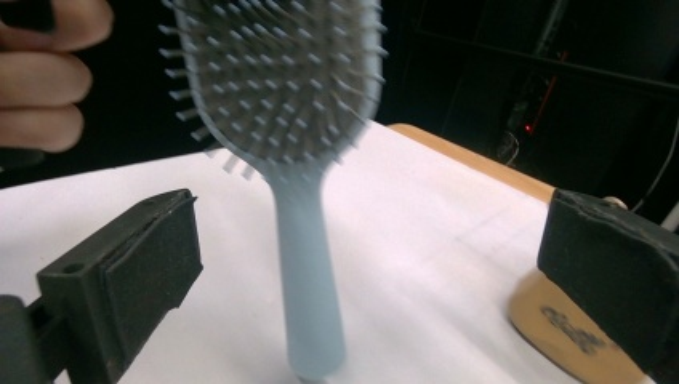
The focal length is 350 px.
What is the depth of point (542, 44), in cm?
163.2
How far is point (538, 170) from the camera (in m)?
1.732
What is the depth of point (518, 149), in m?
1.773
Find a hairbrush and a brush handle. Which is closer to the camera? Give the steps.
Hairbrush: pixel (281, 69), depth ≈ 12.5 cm
Brush handle: pixel (317, 352), depth ≈ 17.0 cm
Comparison: 12.5 < 17.0
Answer: hairbrush
